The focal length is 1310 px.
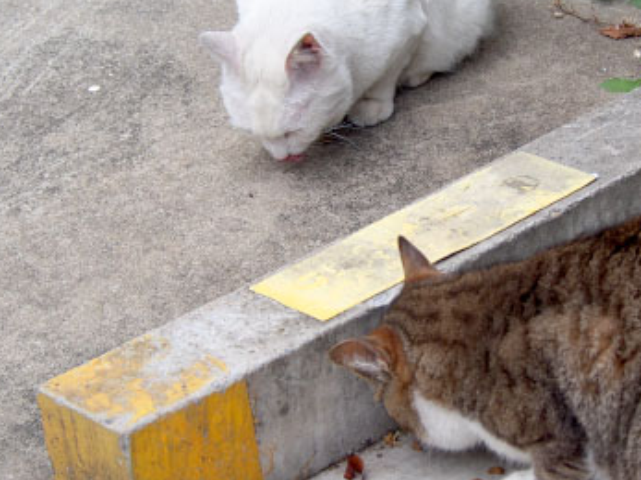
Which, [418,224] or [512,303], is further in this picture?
[418,224]

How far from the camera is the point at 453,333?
9.65 feet

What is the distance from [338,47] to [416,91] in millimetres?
567

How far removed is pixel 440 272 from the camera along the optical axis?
3146 mm

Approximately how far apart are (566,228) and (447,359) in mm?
653

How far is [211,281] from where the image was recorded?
3897 millimetres

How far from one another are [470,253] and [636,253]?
0.55 metres

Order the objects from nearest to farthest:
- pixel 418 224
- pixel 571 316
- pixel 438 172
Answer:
pixel 571 316 < pixel 418 224 < pixel 438 172

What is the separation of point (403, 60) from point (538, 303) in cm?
206

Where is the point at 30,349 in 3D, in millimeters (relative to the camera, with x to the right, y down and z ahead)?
(-808, 307, 3730)

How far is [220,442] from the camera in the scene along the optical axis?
2949 mm

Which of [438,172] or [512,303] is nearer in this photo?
[512,303]

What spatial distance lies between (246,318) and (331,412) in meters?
0.30

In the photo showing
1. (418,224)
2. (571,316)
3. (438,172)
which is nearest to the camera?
(571,316)

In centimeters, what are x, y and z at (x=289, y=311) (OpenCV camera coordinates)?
(-7, 17, 315)

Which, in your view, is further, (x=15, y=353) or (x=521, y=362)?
(x=15, y=353)

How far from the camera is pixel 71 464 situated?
2.99 m

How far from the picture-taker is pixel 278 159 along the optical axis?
4501 mm

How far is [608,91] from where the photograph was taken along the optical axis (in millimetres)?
4465

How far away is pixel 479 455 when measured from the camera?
127 inches

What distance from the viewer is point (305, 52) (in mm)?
4327

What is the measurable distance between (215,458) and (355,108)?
2.08m

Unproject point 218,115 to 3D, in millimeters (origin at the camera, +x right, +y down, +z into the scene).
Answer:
(-372, -458, 4838)
